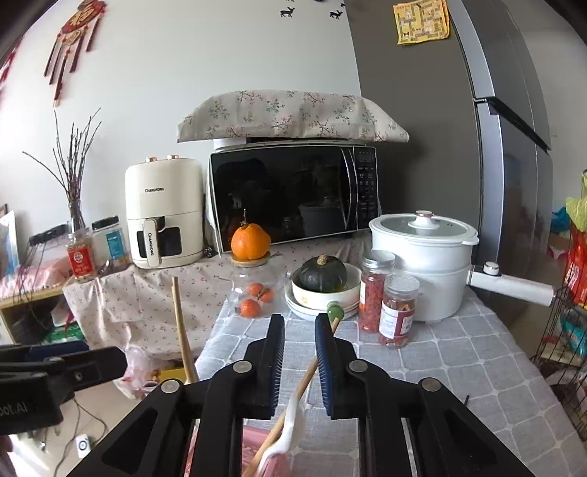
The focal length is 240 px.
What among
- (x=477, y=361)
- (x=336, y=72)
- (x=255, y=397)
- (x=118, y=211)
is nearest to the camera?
(x=255, y=397)

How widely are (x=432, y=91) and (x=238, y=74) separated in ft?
2.266

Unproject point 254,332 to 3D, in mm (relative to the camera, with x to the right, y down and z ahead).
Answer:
(-78, 181, 435)

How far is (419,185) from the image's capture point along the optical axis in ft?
2.290

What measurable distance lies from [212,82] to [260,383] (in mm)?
977

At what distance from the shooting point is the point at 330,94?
53.6 cm

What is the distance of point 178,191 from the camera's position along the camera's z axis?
0.559 metres

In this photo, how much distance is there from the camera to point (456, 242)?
0.332m

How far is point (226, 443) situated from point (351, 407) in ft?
0.130

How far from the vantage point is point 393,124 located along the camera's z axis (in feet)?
1.842

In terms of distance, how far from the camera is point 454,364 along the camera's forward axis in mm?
279

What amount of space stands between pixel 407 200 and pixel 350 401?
2.703 feet

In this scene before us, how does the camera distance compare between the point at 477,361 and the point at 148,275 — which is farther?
the point at 148,275

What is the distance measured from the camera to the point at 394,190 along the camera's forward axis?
2.698ft

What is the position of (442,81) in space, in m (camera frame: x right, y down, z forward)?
(0.427, -0.478, 0.485)

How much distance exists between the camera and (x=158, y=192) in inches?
20.83

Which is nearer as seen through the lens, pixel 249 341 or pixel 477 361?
pixel 477 361

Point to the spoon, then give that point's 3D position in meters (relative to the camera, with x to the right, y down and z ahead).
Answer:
(290, 425), at (-0.003, 0.115, 0.114)
